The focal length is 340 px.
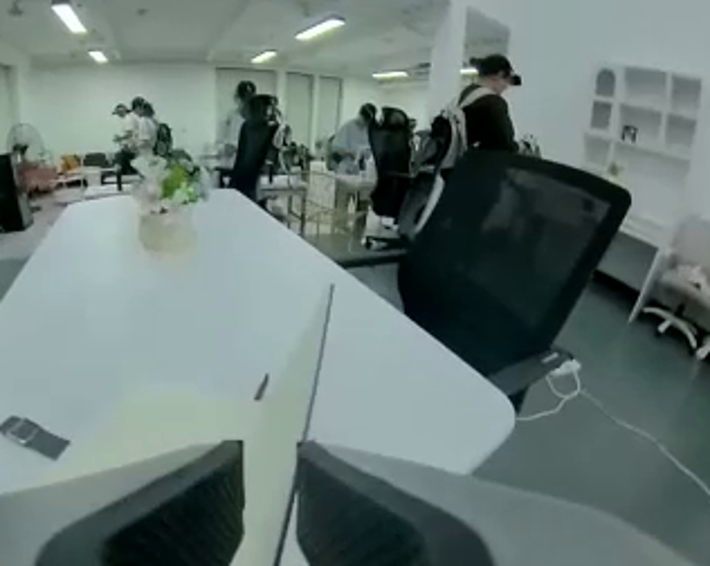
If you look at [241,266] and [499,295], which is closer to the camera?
[241,266]

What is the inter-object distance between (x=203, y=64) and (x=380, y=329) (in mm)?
6190

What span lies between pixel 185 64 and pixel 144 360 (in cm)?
621.2

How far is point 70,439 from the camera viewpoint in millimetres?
213

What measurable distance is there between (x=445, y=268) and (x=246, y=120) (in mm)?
1492

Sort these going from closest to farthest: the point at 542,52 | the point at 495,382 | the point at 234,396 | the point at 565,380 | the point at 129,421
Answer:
the point at 129,421 < the point at 234,396 < the point at 495,382 < the point at 565,380 < the point at 542,52

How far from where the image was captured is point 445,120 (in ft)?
6.246

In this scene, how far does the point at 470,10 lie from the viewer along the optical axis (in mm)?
2937

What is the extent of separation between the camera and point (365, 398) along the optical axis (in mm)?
348

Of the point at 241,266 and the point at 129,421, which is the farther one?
the point at 241,266

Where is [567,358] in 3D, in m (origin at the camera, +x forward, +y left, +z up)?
(0.660, -0.435, -0.149)

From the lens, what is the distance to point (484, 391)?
15.13 inches

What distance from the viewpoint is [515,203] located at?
80.0cm

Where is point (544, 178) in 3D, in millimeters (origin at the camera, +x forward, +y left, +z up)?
(757, -449, 235)

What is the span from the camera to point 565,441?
4.425 feet

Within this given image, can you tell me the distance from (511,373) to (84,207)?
1.202 m

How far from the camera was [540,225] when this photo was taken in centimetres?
74.3
